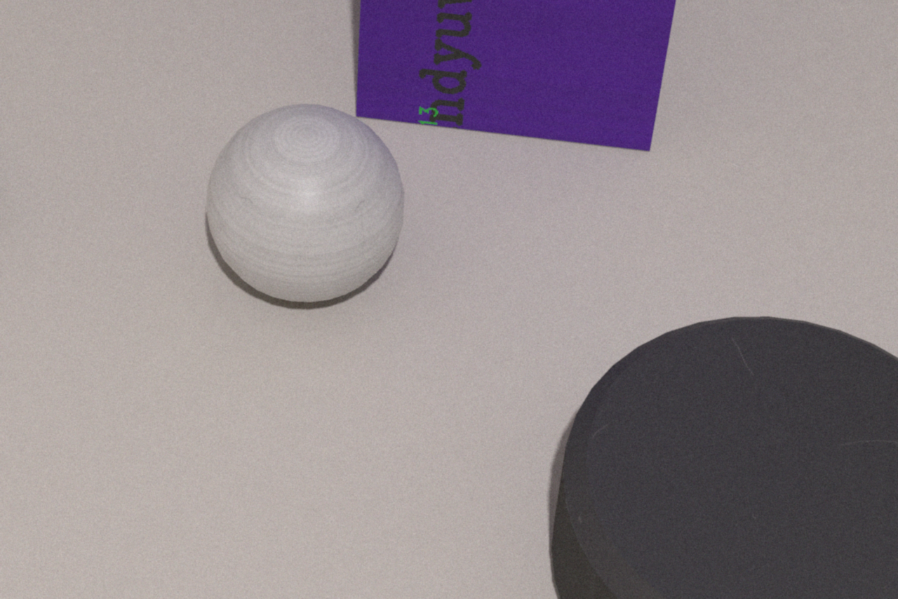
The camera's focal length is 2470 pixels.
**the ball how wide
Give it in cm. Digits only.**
4.2

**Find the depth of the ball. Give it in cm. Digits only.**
51.3

